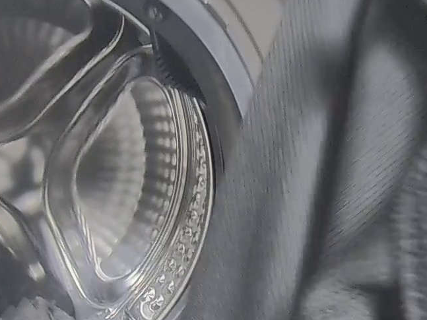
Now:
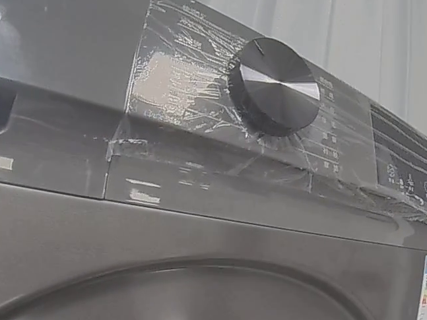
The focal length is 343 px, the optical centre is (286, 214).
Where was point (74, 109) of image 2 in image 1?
out of view
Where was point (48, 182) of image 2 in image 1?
out of view
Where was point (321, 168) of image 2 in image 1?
out of view
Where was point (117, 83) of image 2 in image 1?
out of view
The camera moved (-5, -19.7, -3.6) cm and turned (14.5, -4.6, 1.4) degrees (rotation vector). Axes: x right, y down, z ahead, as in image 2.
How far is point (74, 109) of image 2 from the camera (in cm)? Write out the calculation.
In image 1: out of view, so can't triangulate
Depth ≈ 12.6 cm
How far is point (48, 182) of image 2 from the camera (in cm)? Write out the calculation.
In image 1: out of view, so can't triangulate
Depth ≈ 12.6 cm
